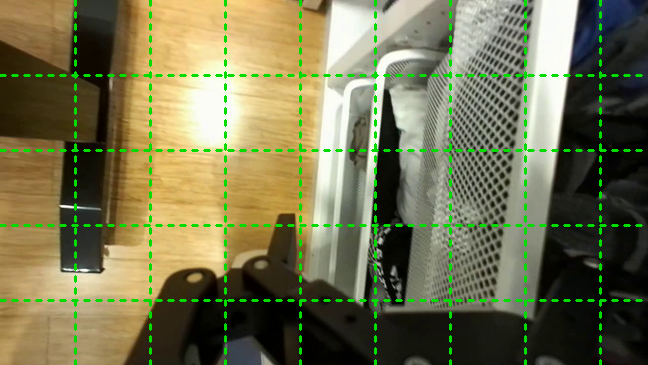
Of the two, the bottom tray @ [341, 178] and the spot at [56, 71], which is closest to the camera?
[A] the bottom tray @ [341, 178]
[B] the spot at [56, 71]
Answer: B
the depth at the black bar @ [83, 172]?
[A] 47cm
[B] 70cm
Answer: B
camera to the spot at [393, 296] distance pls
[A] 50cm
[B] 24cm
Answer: A
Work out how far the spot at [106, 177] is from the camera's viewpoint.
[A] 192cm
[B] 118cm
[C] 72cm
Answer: C
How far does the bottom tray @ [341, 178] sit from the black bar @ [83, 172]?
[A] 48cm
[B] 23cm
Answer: A
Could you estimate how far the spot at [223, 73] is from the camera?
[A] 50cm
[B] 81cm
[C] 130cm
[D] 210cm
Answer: B
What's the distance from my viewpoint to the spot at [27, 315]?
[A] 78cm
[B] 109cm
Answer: A
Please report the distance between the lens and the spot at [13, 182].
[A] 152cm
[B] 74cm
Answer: B
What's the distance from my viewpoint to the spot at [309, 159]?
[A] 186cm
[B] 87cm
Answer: B
